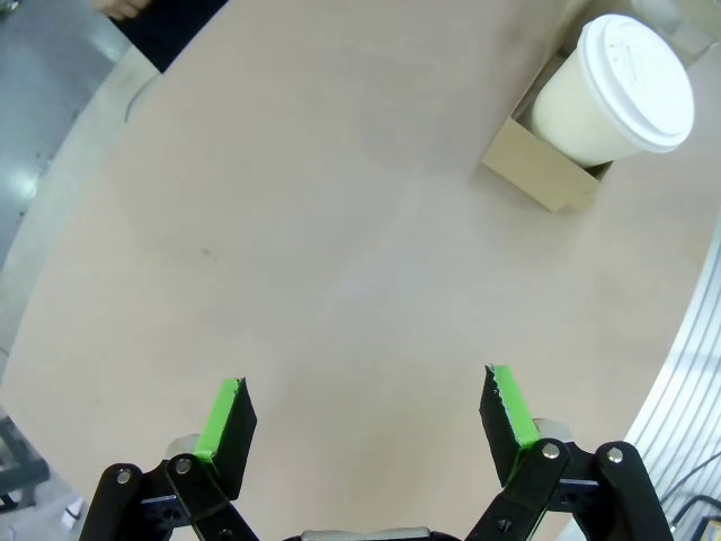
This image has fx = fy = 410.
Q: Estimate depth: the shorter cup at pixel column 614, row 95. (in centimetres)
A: 17.6
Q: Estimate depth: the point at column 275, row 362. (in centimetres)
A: 34.2
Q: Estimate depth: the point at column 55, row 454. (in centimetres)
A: 34.1
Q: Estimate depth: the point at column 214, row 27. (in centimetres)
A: 38.2
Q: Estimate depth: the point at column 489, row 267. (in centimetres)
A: 34.3
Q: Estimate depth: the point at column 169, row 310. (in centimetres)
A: 35.1
